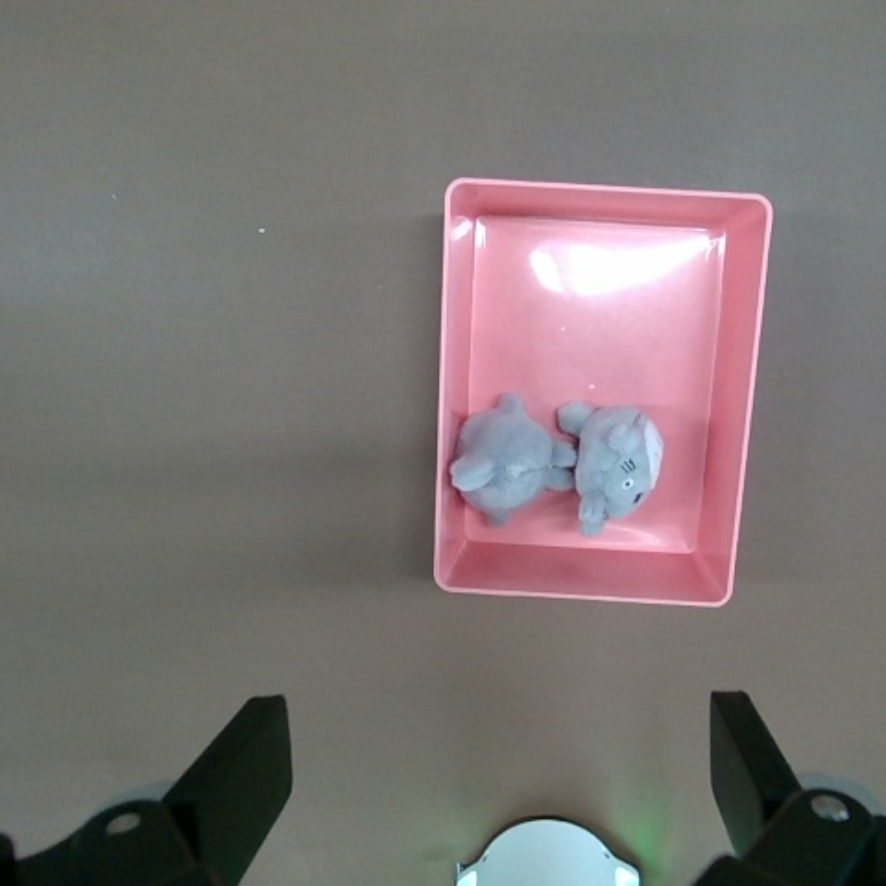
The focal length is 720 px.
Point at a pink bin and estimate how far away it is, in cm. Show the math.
Position in the image: (742, 407)
Edge pixels: (441, 384), (752, 401)
Size in pixels = √((752 - 441)² + (401 - 384)²) = 311 px
Real size ≈ 24.6 cm
Distance from the camera = focal length · real size / size in pixels = 720 · 24.6 / 311 = 57.0 cm
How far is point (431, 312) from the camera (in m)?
0.637
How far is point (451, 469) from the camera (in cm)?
57.0
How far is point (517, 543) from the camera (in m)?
0.675
